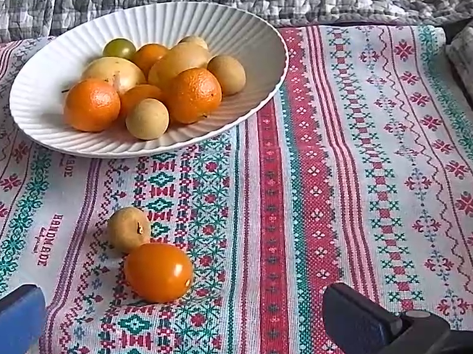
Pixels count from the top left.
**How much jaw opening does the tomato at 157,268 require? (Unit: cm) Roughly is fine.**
In reality, the tomato at 157,268 is 3 centimeters wide.

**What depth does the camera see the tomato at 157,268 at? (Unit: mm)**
From the viewpoint of this photo, the tomato at 157,268 is 224 millimeters away.

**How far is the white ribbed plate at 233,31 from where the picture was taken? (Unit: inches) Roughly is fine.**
From the lens, the white ribbed plate at 233,31 is about 15 inches away.

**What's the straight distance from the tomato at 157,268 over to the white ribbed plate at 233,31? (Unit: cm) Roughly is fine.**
The direct distance between the tomato at 157,268 and the white ribbed plate at 233,31 works out to 23 centimeters.

